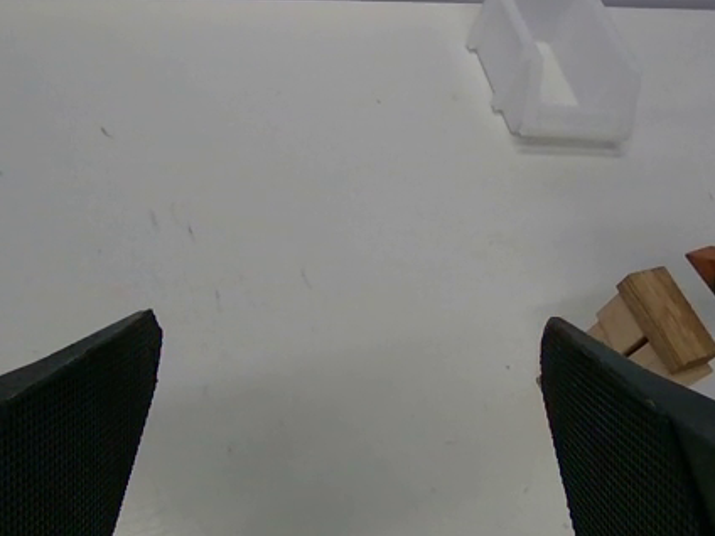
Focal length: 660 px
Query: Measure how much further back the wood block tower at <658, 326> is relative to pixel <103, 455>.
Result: Around 0.244 metres, I think.
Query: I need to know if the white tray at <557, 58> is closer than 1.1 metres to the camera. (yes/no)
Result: Yes.
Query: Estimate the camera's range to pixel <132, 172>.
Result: 0.493 metres, roughly.
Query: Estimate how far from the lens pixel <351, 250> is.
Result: Maybe 0.506 metres.
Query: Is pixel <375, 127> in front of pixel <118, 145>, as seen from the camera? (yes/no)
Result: No.
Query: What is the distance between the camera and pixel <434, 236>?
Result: Depth: 0.533 metres.
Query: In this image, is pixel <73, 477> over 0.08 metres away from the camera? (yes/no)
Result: Yes.
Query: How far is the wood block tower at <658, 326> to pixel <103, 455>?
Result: Just about 0.326 metres.
